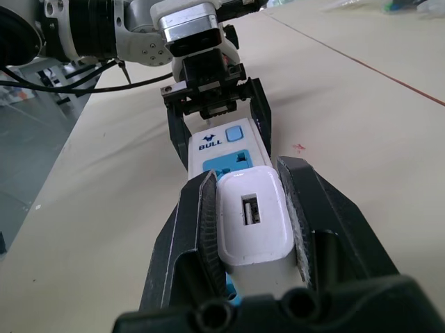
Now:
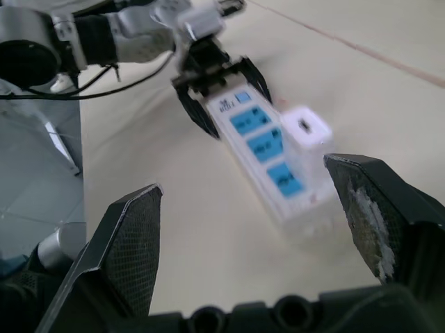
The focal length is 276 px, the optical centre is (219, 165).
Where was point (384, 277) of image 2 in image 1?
on the gripper
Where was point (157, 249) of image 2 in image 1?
on the gripper
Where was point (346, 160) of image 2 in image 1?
on the gripper
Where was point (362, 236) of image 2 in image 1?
on the gripper
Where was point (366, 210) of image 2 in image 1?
on the gripper
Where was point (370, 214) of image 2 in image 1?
on the gripper
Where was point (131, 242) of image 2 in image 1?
on the gripper
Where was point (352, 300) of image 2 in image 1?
on the gripper
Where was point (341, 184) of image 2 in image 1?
on the gripper
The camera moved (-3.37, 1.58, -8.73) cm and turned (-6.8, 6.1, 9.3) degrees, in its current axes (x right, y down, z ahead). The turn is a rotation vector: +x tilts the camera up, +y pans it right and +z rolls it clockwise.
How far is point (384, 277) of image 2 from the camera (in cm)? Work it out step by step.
Same point in image 1: it moves with the camera, so can't triangulate
Depth: about 6.9 cm
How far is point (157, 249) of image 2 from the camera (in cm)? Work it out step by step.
Same point in image 1: it moves with the camera, so can't triangulate
Depth: about 9.1 cm
